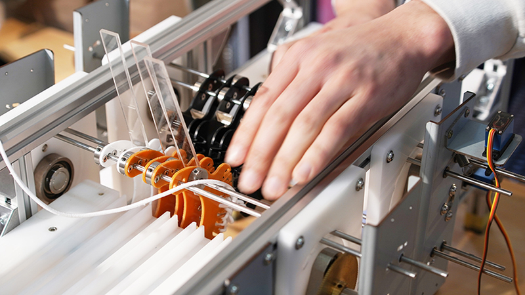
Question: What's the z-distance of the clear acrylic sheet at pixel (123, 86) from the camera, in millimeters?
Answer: Depth: 624 millimeters.

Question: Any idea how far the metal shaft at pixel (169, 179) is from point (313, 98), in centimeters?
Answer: About 11.4 centimeters.

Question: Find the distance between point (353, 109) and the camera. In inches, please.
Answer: Somewhere near 21.6 inches.

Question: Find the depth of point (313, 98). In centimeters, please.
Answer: About 55.3 centimeters from the camera.

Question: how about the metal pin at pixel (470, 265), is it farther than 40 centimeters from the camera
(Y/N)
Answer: Y.

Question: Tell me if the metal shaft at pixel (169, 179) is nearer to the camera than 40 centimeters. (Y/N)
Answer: N.

